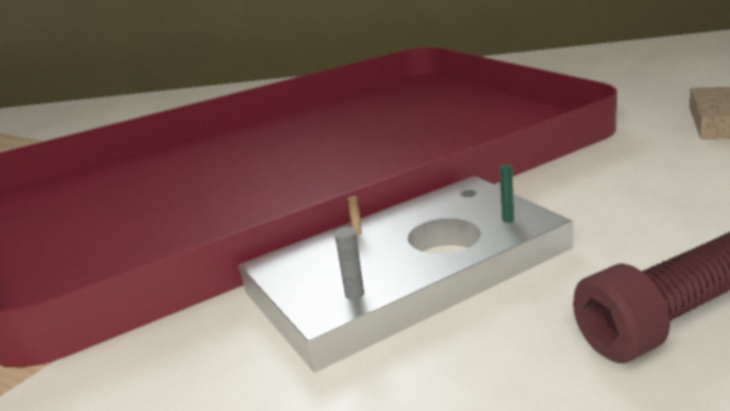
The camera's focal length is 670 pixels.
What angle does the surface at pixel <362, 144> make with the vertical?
90°
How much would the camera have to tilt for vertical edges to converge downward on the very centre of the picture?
65°
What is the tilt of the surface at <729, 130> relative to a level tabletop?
90°
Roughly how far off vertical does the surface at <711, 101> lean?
89°
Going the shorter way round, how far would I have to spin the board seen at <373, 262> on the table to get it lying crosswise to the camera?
30°
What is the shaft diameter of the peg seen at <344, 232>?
8 mm
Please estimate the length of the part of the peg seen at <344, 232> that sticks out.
27 mm
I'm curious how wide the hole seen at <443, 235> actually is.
33 mm
